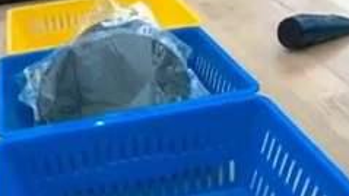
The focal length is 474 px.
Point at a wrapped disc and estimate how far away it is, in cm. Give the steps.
Pixel: (105, 63)
Edge pixels: (24, 77), (189, 48)
Size in pixels = sqrt((189 - 24)**2 + (77 - 48)**2) = 168 px
Physical size ~ 11.4 cm
Distance = focal length * physical size / size in pixels = 474 * 11.4 / 168 = 32.2 cm
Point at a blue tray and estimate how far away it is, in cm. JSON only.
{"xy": [213, 60], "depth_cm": 31.7}
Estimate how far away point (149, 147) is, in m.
0.262
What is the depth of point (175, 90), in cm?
29.8
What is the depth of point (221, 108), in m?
0.259
